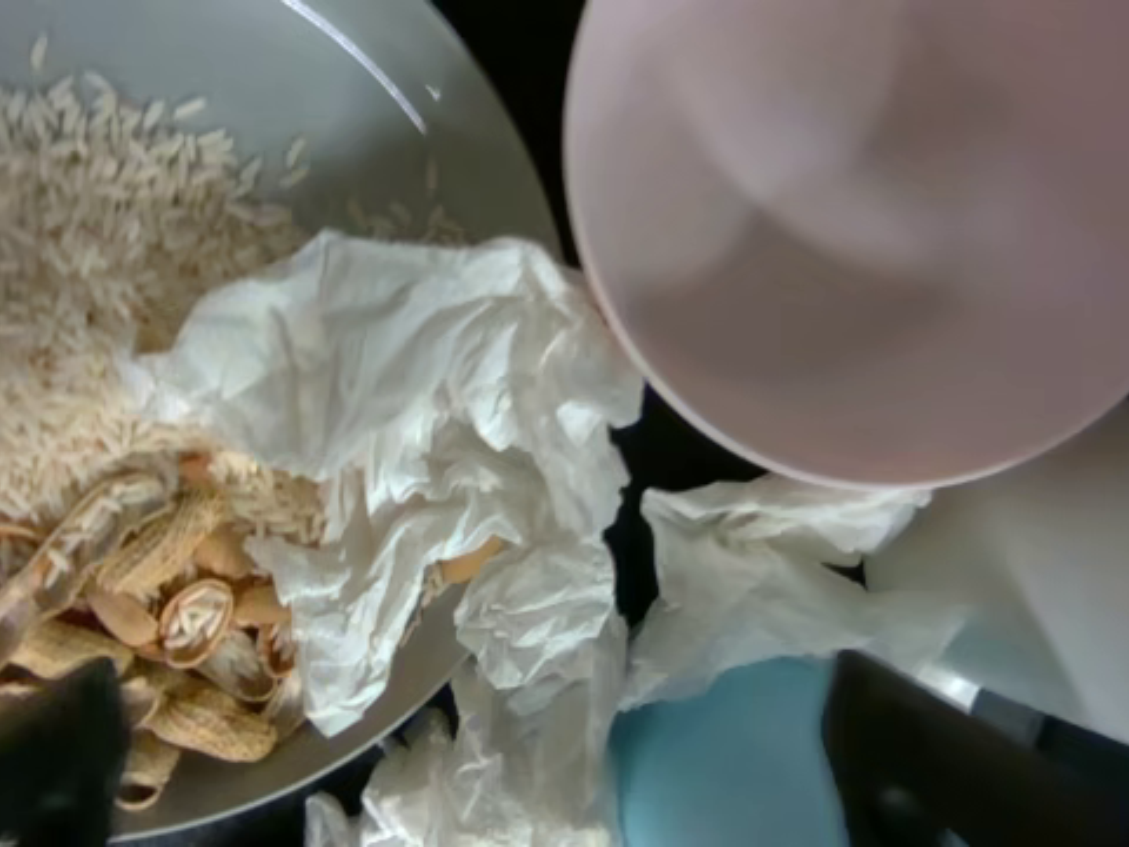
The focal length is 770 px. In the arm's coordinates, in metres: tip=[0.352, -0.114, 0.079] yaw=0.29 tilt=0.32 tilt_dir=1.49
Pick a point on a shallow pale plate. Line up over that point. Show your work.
Shallow pale plate: at (365, 97)
Going straight down, the gripper lands at: (447, 563)
Offset right in the image: about -0.014 m
Offset up in the image: about 0.086 m
Image right, in the arm's axes = (cos(yaw), sin(yaw)) = (cos(0.29), sin(0.29)) = (0.958, 0.286)
Image up, in the arm's axes = (-sin(yaw), cos(yaw)) = (-0.286, 0.958)
Move = offset right * image right + offset up * image up = -0.014 * (0.958, 0.286) + 0.086 * (-0.286, 0.958) = (-0.038, 0.078) m
Goal = tip + move = (0.352, -0.114) + (-0.038, 0.078) = (0.314, -0.036) m
Length of the move = sqrt((-0.038)^2 + 0.078^2) = 0.087 m
Lined up to begin with (within 0.02 m)? 0.087 >= 0.02, so no
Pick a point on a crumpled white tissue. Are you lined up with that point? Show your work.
Crumpled white tissue: at (412, 401)
Going straight down, the gripper lands at: (447, 563)
Offset right in the image: about -0.006 m
Offset up in the image: about 0.031 m
Image right, in the arm's axes = (cos(yaw), sin(yaw)) = (cos(0.29), sin(0.29)) = (0.958, 0.286)
Image up, in the arm's axes = (-sin(yaw), cos(yaw)) = (-0.286, 0.958)
Move = offset right * image right + offset up * image up = -0.006 * (0.958, 0.286) + 0.031 * (-0.286, 0.958) = (-0.015, 0.028) m
Goal = tip + move = (0.352, -0.114) + (-0.015, 0.028) = (0.337, -0.086) m
Length of the move = sqrt((-0.015)^2 + 0.028^2) = 0.032 m
Lined up (within 0.02 m)? 0.032 >= 0.02, so no
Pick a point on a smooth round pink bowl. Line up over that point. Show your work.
Smooth round pink bowl: at (857, 215)
Going straight down, the gripper lands at: (447, 563)
Offset right in the image: about 0.097 m
Offset up in the image: about 0.068 m
Image right, in the arm's axes = (cos(yaw), sin(yaw)) = (cos(0.29), sin(0.29)) = (0.958, 0.286)
Image up, in the arm's axes = (-sin(yaw), cos(yaw)) = (-0.286, 0.958)
Move = offset right * image right + offset up * image up = 0.097 * (0.958, 0.286) + 0.068 * (-0.286, 0.958) = (0.073, 0.093) m
Goal = tip + move = (0.352, -0.114) + (0.073, 0.093) = (0.425, -0.021) m
Length of the move = sqrt(0.073^2 + 0.093^2) = 0.118 m
Lined up to begin with (within 0.02 m)? 0.118 >= 0.02, so no
